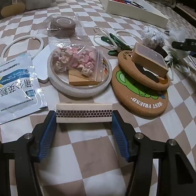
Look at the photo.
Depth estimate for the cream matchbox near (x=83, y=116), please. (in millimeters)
Roughly 108 millimeters.
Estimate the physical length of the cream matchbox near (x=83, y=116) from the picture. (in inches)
Roughly 2.1 inches.
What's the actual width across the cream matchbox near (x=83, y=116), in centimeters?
Roughly 1.9 centimeters.
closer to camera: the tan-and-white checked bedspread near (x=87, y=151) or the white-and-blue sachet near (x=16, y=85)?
The tan-and-white checked bedspread.
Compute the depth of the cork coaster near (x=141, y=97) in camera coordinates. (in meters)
Roughly 0.135 meters.
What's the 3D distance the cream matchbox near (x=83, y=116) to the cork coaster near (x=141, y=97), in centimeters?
Roughly 7.9 centimeters.
